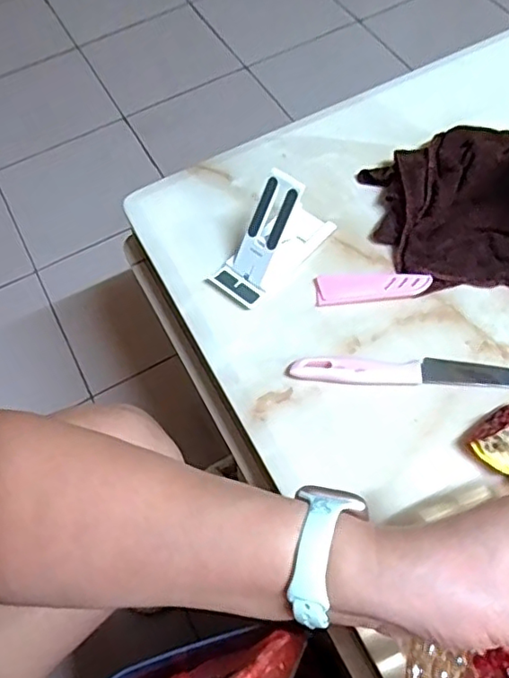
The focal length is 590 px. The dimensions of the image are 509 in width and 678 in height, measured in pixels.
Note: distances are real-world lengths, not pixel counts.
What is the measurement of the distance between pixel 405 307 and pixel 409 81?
28.6 centimetres

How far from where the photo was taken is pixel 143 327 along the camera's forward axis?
1019 mm

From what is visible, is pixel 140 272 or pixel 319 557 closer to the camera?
pixel 319 557

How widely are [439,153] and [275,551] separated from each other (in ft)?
1.355

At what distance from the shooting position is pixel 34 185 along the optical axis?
4.574 feet

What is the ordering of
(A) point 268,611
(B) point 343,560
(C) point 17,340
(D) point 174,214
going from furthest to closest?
(C) point 17,340 → (D) point 174,214 → (A) point 268,611 → (B) point 343,560

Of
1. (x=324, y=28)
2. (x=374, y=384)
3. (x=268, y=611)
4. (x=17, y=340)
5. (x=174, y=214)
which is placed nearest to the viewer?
(x=268, y=611)

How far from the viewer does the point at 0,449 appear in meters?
0.308

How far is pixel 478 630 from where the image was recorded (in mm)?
250

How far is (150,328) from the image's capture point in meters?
1.018

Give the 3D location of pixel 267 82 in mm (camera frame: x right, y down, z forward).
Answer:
(33, -615, 1449)

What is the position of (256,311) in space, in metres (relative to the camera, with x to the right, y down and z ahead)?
(0.002, -0.024, 0.517)

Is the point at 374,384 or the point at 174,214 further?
the point at 174,214

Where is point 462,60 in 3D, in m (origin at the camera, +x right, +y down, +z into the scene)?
(0.226, -0.302, 0.648)

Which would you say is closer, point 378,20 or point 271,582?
point 271,582

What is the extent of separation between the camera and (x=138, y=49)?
1.482 meters

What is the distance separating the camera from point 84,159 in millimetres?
1393

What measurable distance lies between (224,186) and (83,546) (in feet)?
1.303

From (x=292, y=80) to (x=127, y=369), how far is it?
872 millimetres

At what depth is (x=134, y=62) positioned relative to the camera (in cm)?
147.1

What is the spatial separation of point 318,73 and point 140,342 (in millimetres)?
864

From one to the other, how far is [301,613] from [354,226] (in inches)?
14.60

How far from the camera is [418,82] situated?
2.083ft
